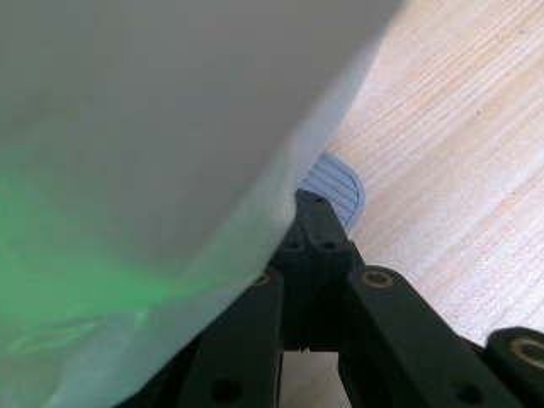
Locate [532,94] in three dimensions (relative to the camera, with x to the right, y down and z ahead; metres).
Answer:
(0.095, -0.040, 0.135)

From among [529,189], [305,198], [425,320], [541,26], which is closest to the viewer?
[425,320]

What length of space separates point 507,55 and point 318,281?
0.127m

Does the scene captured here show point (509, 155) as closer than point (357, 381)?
No

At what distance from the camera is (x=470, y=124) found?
5.24 inches

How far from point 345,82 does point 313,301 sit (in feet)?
0.297

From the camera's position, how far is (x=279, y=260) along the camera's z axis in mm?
77

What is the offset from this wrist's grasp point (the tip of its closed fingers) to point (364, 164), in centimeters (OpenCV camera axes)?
(2.6, -2.2, 1.8)

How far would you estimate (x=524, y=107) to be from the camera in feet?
0.438

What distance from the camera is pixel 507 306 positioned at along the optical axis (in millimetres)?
111

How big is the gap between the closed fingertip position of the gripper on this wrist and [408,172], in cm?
4.7

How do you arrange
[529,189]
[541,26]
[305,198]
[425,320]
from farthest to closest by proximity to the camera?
[541,26] > [529,189] > [305,198] > [425,320]

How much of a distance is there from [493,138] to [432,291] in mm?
60

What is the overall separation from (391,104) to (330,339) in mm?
96

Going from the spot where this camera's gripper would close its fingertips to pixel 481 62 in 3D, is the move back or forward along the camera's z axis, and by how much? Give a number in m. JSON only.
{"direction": "forward", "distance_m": 0.028}

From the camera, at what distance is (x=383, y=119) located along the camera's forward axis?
0.451 feet

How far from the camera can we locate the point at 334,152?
0.131 metres

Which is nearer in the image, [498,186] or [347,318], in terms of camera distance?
[347,318]

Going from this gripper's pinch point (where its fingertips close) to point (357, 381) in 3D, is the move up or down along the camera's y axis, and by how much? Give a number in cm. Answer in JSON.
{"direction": "down", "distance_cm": 2.4}

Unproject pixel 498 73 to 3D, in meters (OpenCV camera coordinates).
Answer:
(0.085, -0.049, 0.140)

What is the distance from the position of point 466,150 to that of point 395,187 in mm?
29

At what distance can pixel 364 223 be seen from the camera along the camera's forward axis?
124mm

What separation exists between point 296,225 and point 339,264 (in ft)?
0.050

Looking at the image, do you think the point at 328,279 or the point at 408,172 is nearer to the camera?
the point at 328,279

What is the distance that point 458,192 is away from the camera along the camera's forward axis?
12.5 centimetres

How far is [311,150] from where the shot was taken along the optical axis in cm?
12.4

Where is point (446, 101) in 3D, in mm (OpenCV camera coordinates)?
(65, -38, 138)
